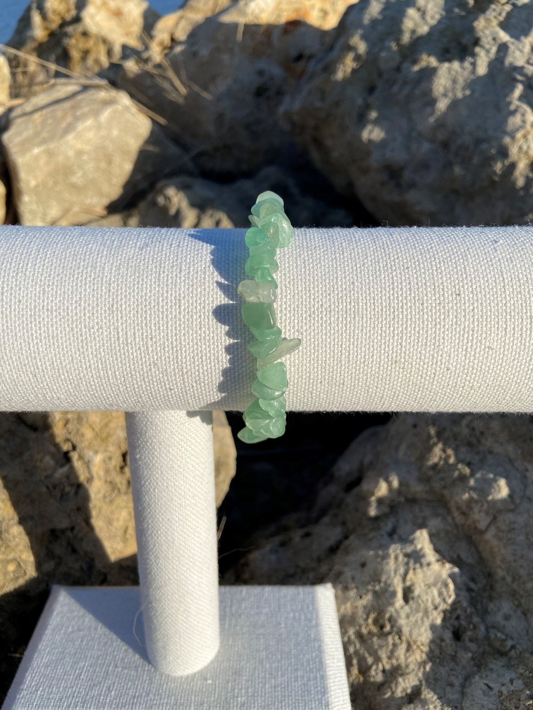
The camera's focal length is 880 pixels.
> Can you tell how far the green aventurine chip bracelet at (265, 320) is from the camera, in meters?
From where the picture was taken, the green aventurine chip bracelet at (265, 320) is about 0.221 m away.
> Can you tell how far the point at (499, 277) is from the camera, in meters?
From where the picture was taken, the point at (499, 277) is about 0.230 m away.
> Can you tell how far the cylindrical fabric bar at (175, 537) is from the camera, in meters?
From where the picture was taken, the cylindrical fabric bar at (175, 537) is about 0.270 m away.
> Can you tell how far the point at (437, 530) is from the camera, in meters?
From where the picture was taken, the point at (437, 530) is about 0.324 m away.
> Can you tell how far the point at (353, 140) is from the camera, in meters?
From where the picture was taken, the point at (353, 140) is about 0.386 m away.
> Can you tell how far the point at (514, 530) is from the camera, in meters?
From where the picture was taken, the point at (514, 530) is about 0.308 m away.
